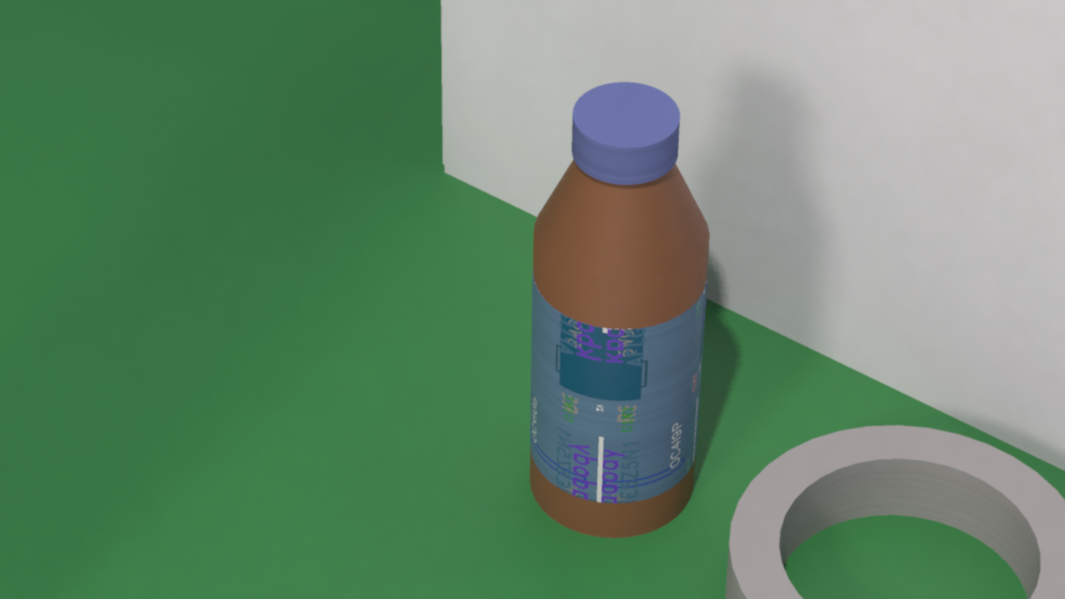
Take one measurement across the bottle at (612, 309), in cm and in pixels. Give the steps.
Actual size ≈ 5.0 cm
Opposite edges: (531, 307), (704, 312)
Apparent size = √((704 − 531)² + (312 − 307)²) = 173 px
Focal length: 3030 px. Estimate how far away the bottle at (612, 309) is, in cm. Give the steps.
Distance from the camera = focal length × actual size / apparent size = 3030 × 5.0 / 173 = 87.6 cm
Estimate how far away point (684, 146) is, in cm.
96.8
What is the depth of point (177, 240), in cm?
102.1
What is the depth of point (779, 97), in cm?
93.0
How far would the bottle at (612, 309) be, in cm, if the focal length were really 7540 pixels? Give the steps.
Distance from the camera = focal length × actual size / apparent size = 7540 × 5.0 / 173 = 217.9 cm
